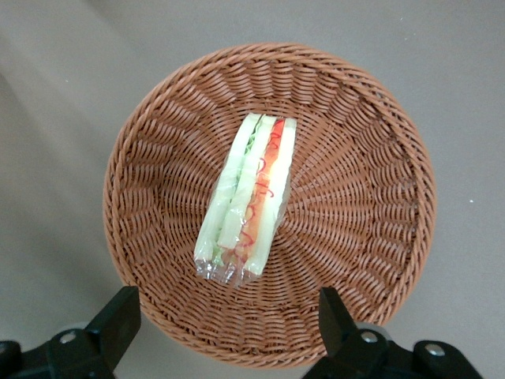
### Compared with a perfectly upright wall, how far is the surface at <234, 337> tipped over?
~33°

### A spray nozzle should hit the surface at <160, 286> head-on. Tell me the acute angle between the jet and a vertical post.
~59°

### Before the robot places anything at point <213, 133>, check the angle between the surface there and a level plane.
~5°

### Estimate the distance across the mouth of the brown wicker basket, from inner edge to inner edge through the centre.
~27.1 centimeters

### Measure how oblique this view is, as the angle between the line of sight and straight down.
~8°

